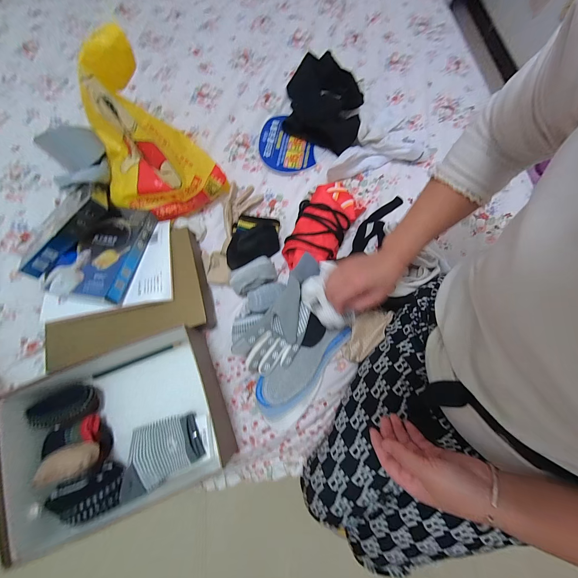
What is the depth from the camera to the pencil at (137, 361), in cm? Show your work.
Edge pixels: (91, 378), (173, 346)
Actual size across the view ≈ 16.5 cm
Apparent size = √((173 - 91)² + (378 - 346)²) = 88 px
Focal length ≈ 260 px
Distance from the camera = focal length · actual size / apparent size = 260 · 16.5 / 88 = 48.8 cm
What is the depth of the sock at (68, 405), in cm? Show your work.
Edge pixels: (28, 423), (99, 389)
Actual size across the view ≈ 13.6 cm
Apparent size = √((99 - 28)² + (423 - 389)²) = 79 px
Distance from the camera = focal length · actual size / apparent size = 260 · 13.6 / 79 = 44.8 cm
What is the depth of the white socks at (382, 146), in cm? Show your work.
Edge pixels: (327, 172), (425, 147)
Actual size across the view ≈ 23.1 cm
Apparent size = √((425 - 327)² + (172 - 147)²) = 101 px
Distance from the camera = focal length · actual size / apparent size = 260 · 23.1 / 101 = 59.5 cm
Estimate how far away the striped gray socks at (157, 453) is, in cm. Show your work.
Edge pixels: (120, 488), (206, 451)
Actual size across the view ≈ 15.3 cm
Apparent size = √((206 - 120)² + (488 - 451)²) = 94 px
Distance from the camera = focal length · actual size / apparent size = 260 · 15.3 / 94 = 42.3 cm
